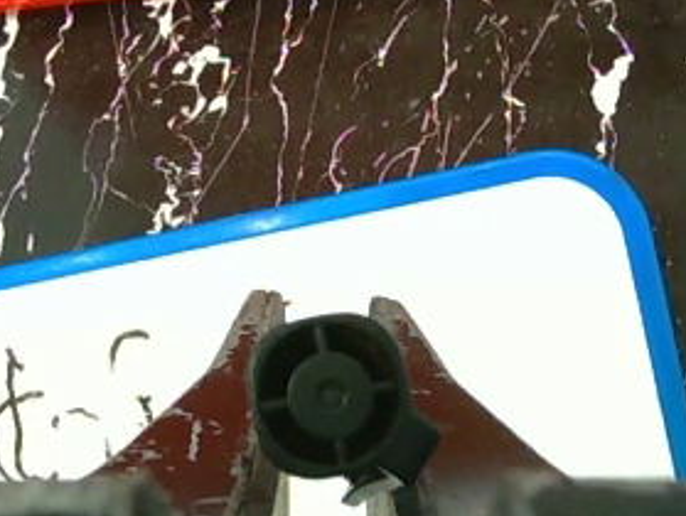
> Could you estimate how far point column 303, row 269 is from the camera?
roughly 8.8 inches
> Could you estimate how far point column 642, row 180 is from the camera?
roughly 13.8 inches
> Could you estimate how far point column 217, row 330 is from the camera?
roughly 9.2 inches
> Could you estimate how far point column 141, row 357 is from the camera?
roughly 9.5 inches
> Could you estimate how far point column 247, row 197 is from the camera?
roughly 16.2 inches
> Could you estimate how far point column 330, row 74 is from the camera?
roughly 16.6 inches
